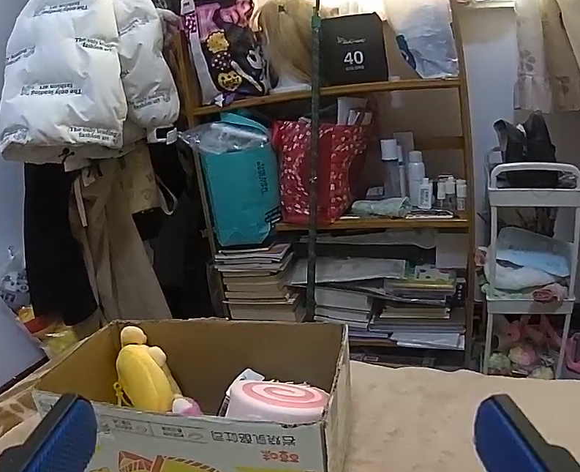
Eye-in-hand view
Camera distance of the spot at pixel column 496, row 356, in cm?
97.1 centimetres
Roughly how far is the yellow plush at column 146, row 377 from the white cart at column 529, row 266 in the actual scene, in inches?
30.7 inches
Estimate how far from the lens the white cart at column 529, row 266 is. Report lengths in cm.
84.2 centimetres
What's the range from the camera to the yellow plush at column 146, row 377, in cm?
38.1 centimetres
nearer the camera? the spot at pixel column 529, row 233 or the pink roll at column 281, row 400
The pink roll at column 281, row 400
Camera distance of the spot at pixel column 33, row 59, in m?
0.797 metres
